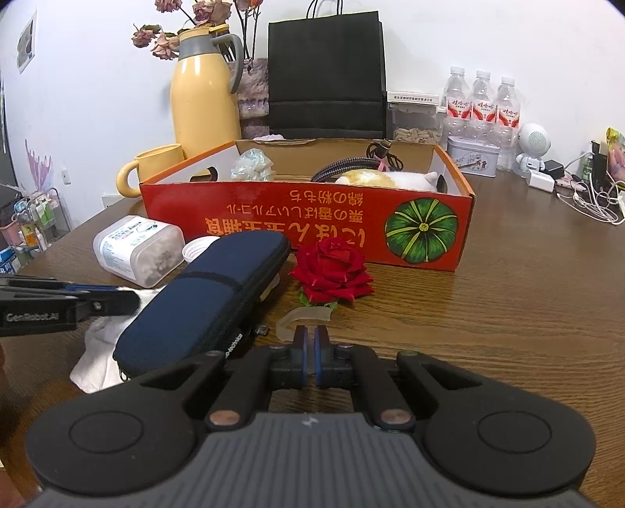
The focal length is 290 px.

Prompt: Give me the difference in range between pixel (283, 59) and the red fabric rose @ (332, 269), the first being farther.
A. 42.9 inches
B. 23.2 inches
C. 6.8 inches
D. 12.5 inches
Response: D. 12.5 inches

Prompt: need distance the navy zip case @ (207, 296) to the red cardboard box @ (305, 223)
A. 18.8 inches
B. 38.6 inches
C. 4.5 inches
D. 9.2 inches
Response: C. 4.5 inches

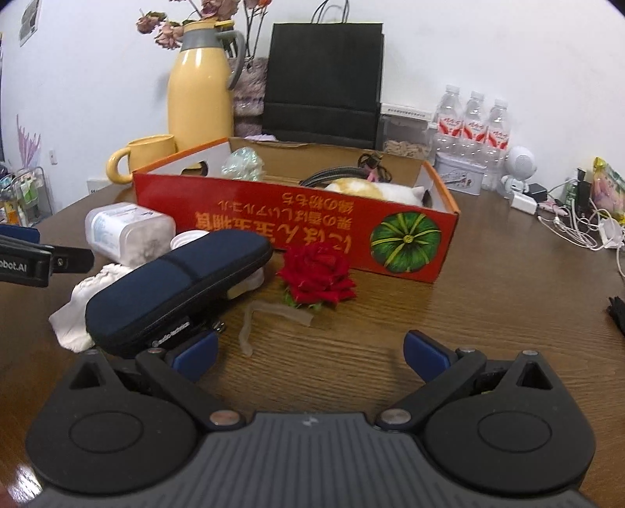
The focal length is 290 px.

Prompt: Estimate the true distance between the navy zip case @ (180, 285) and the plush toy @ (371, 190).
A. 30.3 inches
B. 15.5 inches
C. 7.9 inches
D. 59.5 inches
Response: C. 7.9 inches

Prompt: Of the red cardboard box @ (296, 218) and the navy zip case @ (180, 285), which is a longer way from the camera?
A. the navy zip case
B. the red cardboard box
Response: B. the red cardboard box

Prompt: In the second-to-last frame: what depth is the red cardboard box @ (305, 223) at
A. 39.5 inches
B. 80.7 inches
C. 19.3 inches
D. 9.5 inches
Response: D. 9.5 inches

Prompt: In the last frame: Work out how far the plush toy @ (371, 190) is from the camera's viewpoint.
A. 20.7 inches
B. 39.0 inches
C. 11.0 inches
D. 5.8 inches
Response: C. 11.0 inches

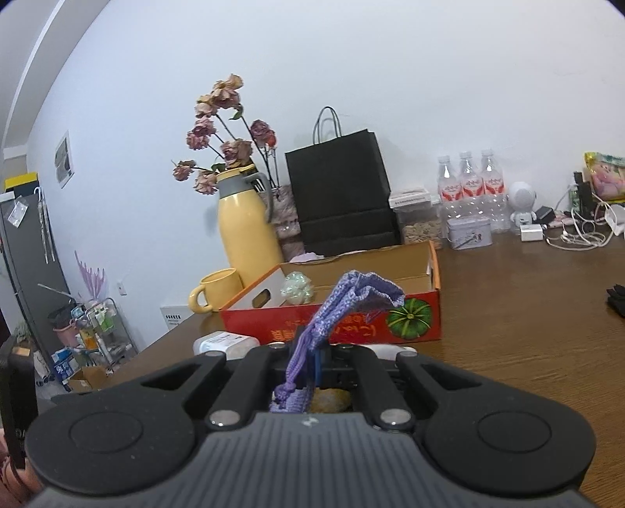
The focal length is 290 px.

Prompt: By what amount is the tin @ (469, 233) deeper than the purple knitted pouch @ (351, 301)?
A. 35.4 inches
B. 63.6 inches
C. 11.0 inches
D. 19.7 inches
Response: D. 19.7 inches

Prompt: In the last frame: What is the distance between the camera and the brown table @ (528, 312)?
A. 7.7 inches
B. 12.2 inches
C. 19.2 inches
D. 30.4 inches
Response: B. 12.2 inches

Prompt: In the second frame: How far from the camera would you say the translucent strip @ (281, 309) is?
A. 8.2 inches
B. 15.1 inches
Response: A. 8.2 inches

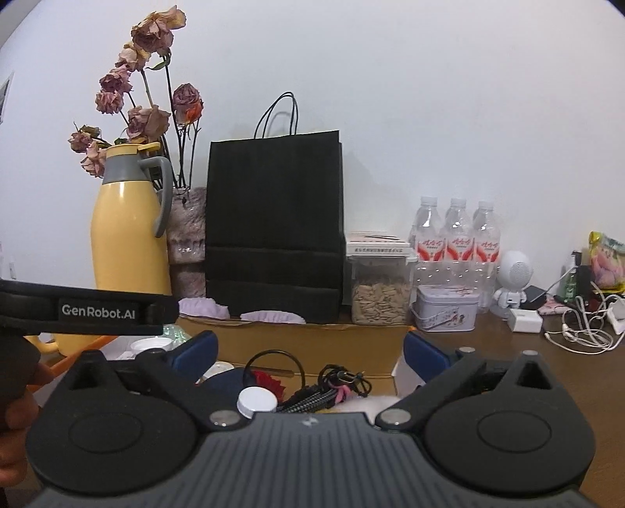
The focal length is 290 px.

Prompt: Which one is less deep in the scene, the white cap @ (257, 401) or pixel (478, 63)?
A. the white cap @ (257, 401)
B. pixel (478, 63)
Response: A. the white cap @ (257, 401)

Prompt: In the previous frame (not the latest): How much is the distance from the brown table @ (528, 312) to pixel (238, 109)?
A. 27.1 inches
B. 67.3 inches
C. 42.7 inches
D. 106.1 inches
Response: A. 27.1 inches

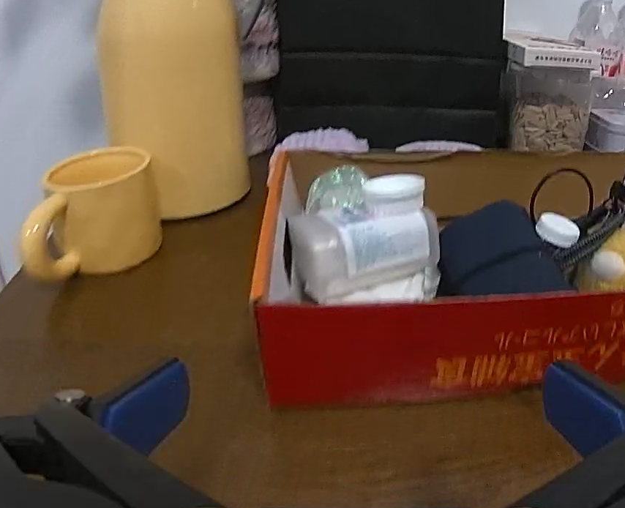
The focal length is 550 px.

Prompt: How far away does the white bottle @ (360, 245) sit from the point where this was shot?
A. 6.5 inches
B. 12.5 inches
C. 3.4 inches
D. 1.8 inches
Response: B. 12.5 inches

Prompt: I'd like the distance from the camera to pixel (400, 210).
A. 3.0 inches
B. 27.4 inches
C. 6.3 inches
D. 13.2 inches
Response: D. 13.2 inches

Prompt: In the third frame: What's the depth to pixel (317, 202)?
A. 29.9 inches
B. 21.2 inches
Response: A. 29.9 inches

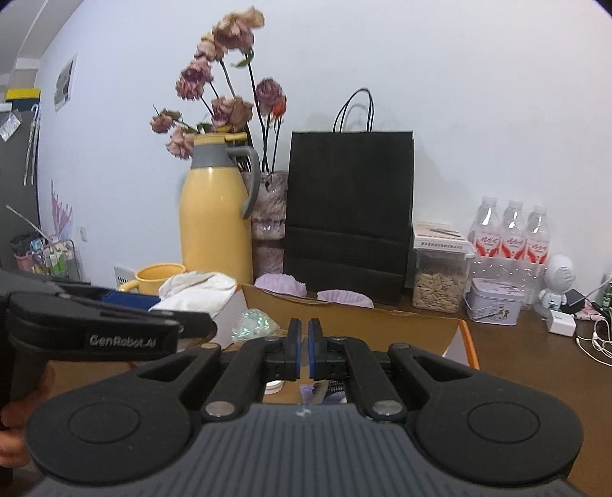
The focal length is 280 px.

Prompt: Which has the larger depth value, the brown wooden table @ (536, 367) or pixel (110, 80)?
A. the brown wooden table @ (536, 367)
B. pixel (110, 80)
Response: B. pixel (110, 80)

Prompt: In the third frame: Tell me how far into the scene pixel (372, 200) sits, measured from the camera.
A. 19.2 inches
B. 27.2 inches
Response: B. 27.2 inches

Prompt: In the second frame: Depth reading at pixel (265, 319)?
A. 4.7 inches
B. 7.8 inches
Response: B. 7.8 inches

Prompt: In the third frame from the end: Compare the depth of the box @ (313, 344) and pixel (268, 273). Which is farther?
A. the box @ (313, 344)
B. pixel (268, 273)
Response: B. pixel (268, 273)

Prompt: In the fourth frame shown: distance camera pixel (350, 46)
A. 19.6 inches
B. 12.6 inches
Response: A. 19.6 inches

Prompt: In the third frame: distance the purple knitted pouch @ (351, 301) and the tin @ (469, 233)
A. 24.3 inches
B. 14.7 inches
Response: A. 24.3 inches

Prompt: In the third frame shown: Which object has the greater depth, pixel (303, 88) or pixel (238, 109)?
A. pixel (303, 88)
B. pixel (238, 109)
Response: A. pixel (303, 88)

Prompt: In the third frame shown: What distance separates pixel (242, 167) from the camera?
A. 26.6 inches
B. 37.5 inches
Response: A. 26.6 inches

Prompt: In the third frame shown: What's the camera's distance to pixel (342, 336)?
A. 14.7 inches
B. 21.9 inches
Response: A. 14.7 inches

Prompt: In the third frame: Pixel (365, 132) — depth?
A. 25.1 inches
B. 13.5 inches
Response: A. 25.1 inches

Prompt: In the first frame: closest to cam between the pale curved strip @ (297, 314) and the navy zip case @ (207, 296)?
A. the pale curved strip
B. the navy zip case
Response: B. the navy zip case

